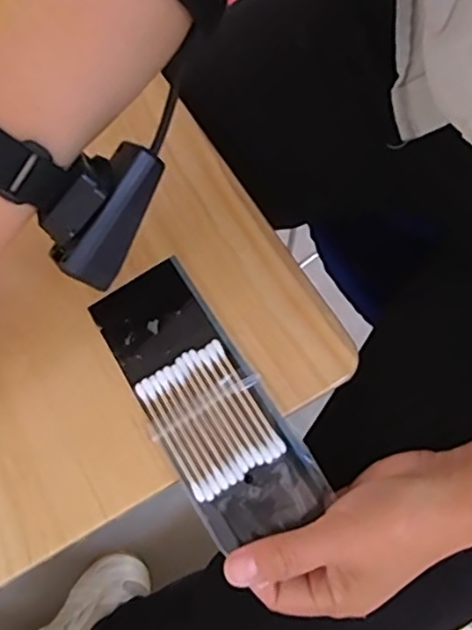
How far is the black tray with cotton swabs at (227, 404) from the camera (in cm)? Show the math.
Edge pixels: (134, 278), (284, 531)
True span ≈ 16.0 cm
Span in pixels = √((284 − 134)² + (531 − 278)²) = 294 px
Focal length ≈ 620 px
Distance = focal length × true span ÷ span in pixels = 620 × 16.0 ÷ 294 = 33.7 cm
